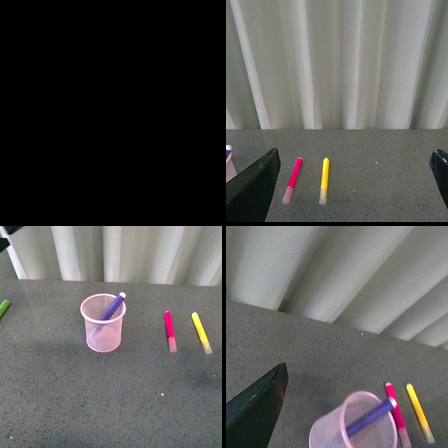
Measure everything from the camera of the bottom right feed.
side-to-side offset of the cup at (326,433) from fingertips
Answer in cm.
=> Left: 4 centimetres
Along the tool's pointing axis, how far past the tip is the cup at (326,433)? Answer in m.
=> 0.08 metres
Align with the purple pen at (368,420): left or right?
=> Right
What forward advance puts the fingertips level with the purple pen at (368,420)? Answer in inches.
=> 4 inches
